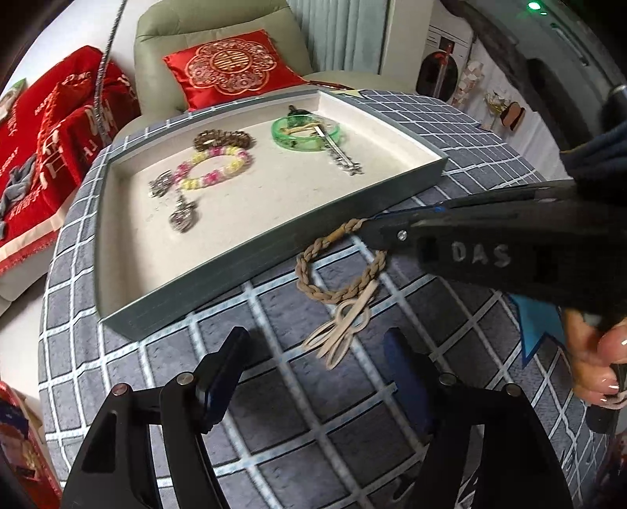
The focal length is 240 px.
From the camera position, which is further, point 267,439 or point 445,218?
point 267,439

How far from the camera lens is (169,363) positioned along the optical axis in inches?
4.36

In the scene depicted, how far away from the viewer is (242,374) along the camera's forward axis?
11.2cm

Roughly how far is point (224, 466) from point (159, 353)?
0.239ft

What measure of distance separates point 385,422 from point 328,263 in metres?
0.10

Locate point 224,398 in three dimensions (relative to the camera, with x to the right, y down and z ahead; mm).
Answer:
(-34, 49, 76)

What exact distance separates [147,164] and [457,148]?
0.41 m

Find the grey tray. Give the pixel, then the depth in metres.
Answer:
[243, 231], 0.160 metres

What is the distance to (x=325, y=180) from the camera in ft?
0.64

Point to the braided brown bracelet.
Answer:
(337, 270)

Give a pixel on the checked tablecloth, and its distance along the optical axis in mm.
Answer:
(434, 192), 205 mm

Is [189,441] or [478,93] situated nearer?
[189,441]

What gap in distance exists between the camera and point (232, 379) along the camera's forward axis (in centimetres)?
8.7

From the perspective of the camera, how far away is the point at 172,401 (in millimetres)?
61

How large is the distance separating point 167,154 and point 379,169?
235mm

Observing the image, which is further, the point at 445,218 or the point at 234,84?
the point at 234,84

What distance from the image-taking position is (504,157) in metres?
0.30

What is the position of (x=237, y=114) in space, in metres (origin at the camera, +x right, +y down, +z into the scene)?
(-0.095, -0.185, 0.239)

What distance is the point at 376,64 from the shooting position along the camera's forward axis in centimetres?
75.9

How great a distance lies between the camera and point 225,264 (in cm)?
11.6
